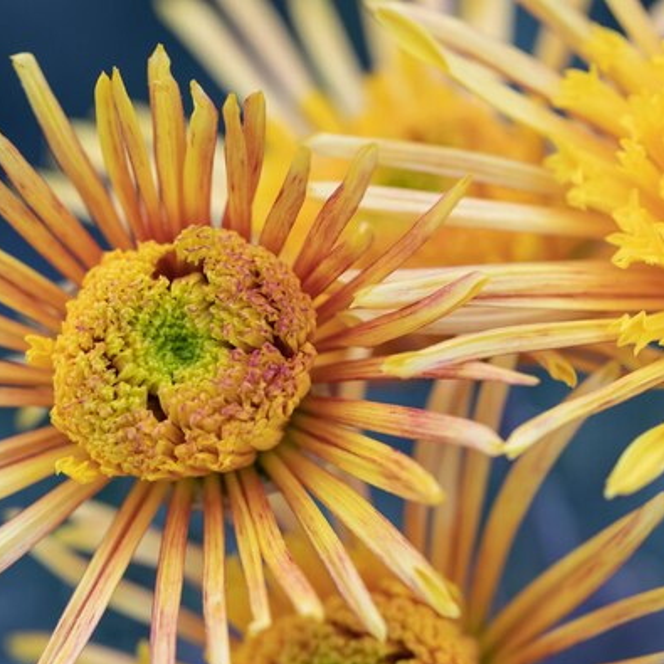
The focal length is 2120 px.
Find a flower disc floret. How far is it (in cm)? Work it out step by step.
Position in the image: (182, 358)
Edge pixels: (61, 463), (296, 281)
Size in the image = √((296 − 61)² + (463 − 281)²) = 297 px
Actual size ≈ 2.4 cm
Distance = focal length × actual size / size in the image = 2120 × 2.4 / 297 = 17.1 cm
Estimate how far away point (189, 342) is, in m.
0.170
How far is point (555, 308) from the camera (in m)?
0.172
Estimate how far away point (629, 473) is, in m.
0.153
